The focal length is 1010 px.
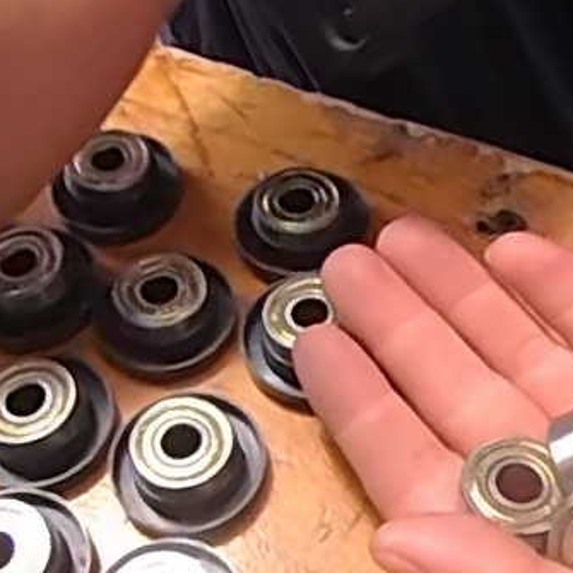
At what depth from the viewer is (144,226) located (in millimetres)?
262

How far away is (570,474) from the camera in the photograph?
0.598 ft

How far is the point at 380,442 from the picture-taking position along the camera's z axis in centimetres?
19.8

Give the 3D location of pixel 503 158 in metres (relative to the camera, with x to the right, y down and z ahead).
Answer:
(0.058, -0.034, 0.268)

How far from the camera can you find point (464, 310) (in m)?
0.212

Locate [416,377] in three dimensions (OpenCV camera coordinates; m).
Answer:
(0.027, 0.019, 0.205)

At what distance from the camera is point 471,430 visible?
0.200m

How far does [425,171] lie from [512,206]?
2.5cm

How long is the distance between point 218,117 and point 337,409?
0.371 feet

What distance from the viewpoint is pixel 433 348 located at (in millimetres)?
207

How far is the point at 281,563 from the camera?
0.683 ft

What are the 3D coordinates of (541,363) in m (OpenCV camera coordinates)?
(0.053, 0.016, 0.208)

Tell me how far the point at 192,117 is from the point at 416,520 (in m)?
0.153

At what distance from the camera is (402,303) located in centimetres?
21.2

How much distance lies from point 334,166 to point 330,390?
0.283 feet

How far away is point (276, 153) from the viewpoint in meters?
0.276

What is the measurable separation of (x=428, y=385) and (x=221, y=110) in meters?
0.117

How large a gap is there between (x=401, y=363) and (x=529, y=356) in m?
0.027
